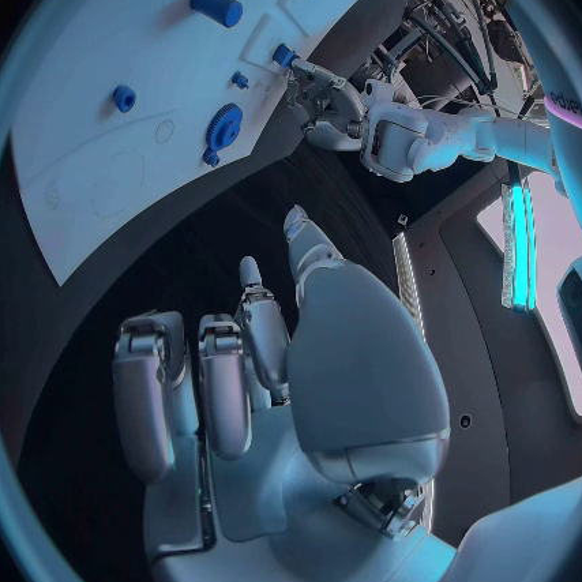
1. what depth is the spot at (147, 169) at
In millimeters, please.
Maybe 152mm.
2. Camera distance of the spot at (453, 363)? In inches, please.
That's 50.7in.
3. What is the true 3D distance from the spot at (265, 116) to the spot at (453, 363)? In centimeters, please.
About 205.7cm, straight-line.
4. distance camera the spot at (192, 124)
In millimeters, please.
It's about 166mm away.
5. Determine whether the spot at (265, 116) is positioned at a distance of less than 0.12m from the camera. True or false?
false
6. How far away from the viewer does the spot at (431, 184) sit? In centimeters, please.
Roughly 226.3cm from the viewpoint.
